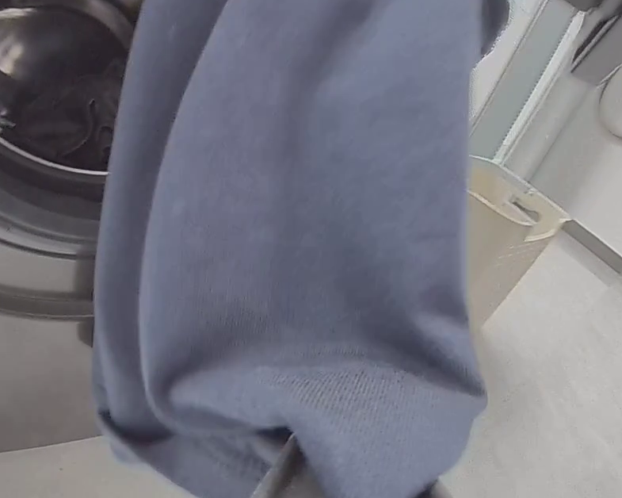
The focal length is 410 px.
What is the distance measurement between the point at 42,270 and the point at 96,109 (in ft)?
0.498

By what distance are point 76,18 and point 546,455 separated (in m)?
1.029

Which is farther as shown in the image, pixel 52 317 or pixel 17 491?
pixel 17 491

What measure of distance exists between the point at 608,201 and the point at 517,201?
1505 mm

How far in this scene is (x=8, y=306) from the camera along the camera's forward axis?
10.43 inches

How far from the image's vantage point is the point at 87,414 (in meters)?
0.402

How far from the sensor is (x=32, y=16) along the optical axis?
1.185 feet

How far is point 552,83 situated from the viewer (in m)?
1.727

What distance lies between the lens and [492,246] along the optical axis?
0.634 meters

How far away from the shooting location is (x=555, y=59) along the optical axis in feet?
5.407

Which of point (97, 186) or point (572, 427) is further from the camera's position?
point (572, 427)

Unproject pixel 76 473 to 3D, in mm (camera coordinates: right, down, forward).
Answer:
(-261, 256, 405)

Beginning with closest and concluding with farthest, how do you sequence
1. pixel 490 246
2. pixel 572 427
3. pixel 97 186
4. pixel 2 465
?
pixel 97 186 < pixel 2 465 < pixel 490 246 < pixel 572 427

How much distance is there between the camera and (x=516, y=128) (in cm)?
188.5

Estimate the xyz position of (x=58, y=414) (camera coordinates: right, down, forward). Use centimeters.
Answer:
(-25.6, 17.3, 37.6)

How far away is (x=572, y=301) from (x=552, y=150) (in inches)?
37.36

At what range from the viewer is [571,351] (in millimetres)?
1071

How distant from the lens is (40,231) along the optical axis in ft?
0.810

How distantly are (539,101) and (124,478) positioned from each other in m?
2.161

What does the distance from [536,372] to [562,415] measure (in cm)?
13.2

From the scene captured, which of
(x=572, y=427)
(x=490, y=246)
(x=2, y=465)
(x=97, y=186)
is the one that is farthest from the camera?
(x=572, y=427)

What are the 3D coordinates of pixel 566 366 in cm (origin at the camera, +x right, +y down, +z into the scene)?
(68.8, 34.1, 99.8)
